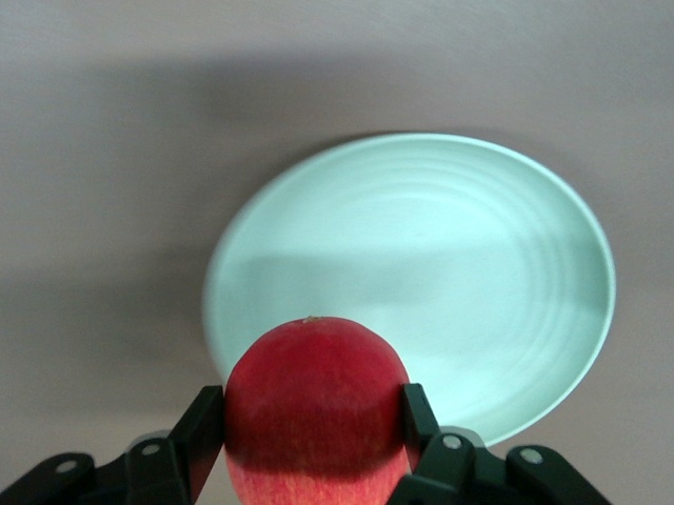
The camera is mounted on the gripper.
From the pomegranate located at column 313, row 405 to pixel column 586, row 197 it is 19.1cm.
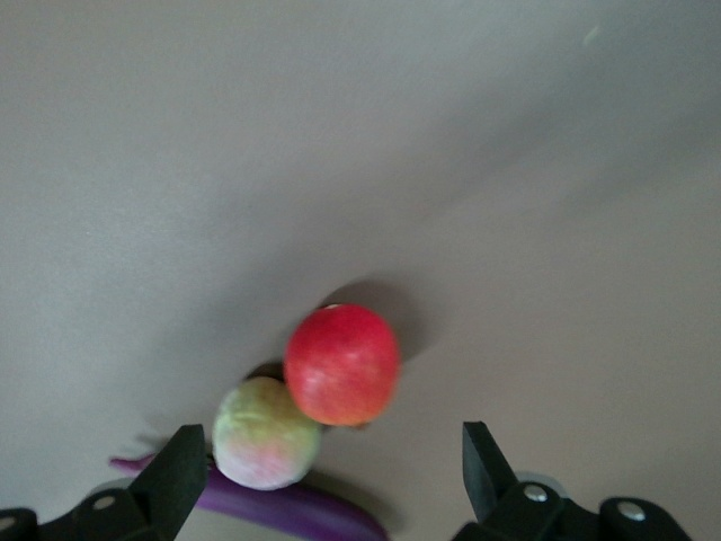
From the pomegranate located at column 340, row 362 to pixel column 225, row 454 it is 11.9cm.
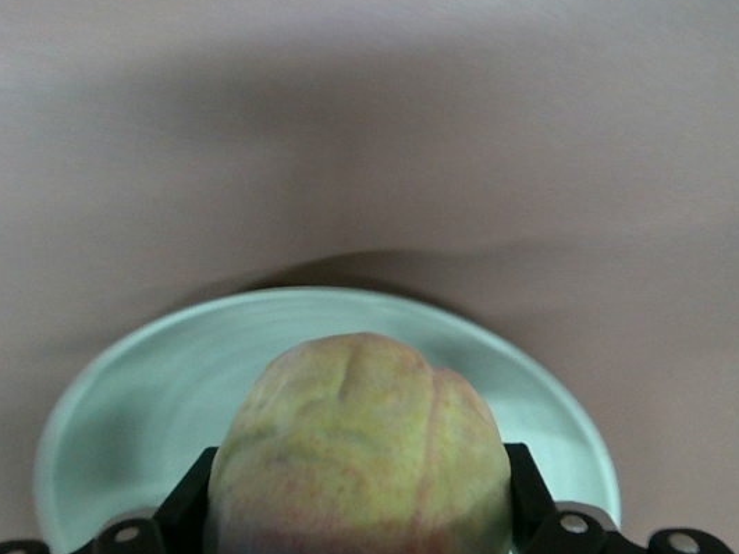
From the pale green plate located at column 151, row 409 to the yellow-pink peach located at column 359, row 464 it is 14.4cm.
